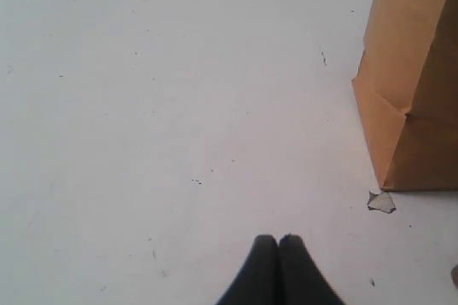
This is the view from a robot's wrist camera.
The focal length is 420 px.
- For alignment with the small torn scrap, is a left correction of the hand required? True or false?
- False.
- For alignment with the bag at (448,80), is a left correction of the hand required? True or false?
- False.
- find the forward offset of the bag from the fingertips along the tool axis
Reply in plain English.
- That'd be 6.0 inches.
- Tell me the distance from the viewpoint to the small torn scrap. Reply in plain English.
- Approximately 12.3 inches.
